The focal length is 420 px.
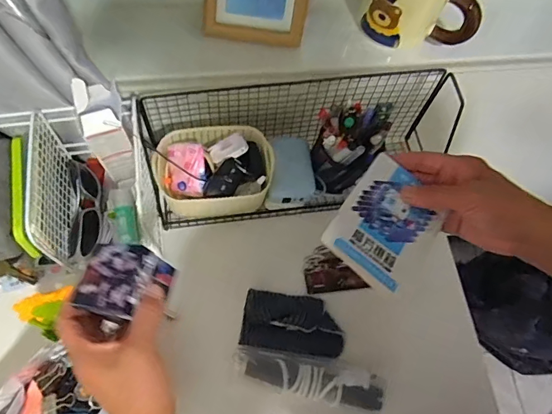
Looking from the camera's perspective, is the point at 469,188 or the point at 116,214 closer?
the point at 469,188

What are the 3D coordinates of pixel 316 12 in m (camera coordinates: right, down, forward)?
(0.050, -0.241, 0.530)

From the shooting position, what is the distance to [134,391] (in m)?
0.301

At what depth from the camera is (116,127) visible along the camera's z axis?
0.474 m

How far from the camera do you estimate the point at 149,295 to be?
0.342 meters

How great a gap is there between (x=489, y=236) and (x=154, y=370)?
0.965ft

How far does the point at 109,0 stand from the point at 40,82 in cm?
14.9

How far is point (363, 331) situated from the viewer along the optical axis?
56.7 centimetres

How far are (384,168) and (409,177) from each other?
0.025m

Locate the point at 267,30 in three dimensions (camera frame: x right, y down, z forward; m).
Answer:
(-0.011, -0.209, 0.500)

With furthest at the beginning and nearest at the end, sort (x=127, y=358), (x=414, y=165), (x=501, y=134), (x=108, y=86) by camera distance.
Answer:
(x=501, y=134) > (x=108, y=86) > (x=414, y=165) > (x=127, y=358)

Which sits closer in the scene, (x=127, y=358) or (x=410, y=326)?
(x=127, y=358)

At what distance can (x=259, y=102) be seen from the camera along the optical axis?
0.553 m

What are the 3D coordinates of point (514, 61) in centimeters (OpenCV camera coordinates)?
(29.9, -18.3, 55.9)

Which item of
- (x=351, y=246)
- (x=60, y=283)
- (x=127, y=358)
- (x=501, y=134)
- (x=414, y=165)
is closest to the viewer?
(x=127, y=358)

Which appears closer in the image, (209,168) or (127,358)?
(127,358)

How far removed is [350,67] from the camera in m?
0.534

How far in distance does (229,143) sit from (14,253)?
309 millimetres

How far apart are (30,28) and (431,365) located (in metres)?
0.582

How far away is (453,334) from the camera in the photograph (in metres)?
0.567

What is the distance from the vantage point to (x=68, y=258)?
0.545 meters

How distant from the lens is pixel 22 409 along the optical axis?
44.2 centimetres

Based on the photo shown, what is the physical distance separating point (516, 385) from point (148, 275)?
1.332 m
